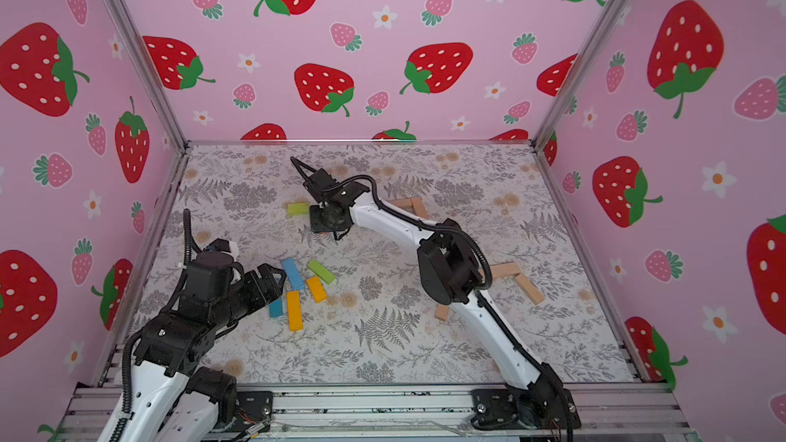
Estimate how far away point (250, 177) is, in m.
1.144
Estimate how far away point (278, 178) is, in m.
1.143
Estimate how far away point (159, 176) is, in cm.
119.0
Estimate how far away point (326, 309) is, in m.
0.889
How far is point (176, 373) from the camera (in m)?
0.479
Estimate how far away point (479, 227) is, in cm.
103.5
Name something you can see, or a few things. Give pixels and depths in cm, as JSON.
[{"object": "long yellow wooden block", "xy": [293, 299], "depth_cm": 89.8}, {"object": "short yellow wooden block", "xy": [320, 294], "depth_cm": 90.4}, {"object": "aluminium base rail frame", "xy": [346, 423], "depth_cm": 73.9}]
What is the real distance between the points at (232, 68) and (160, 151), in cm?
35.8
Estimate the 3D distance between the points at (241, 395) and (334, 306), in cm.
26.4
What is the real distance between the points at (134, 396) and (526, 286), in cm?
83.9
